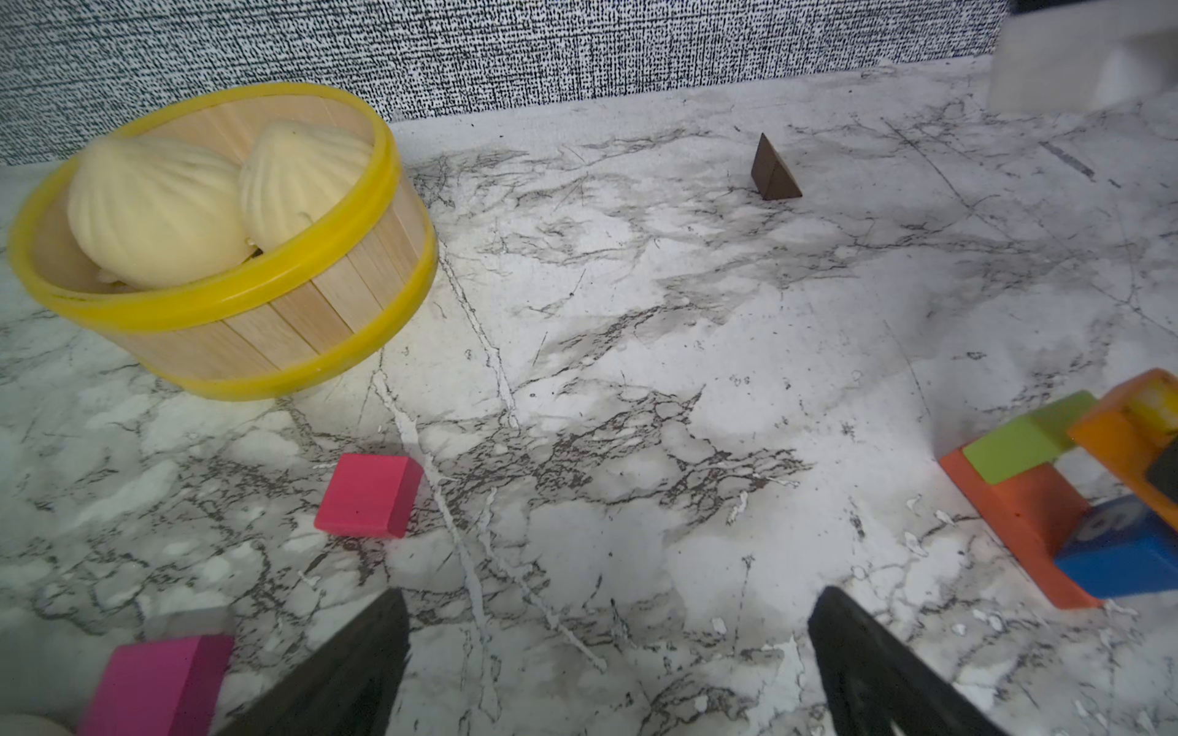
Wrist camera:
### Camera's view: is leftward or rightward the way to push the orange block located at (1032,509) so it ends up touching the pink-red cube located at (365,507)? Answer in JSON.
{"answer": "leftward"}

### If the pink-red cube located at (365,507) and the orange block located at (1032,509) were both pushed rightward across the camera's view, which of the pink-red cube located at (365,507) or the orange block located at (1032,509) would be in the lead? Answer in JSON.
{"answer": "the orange block"}

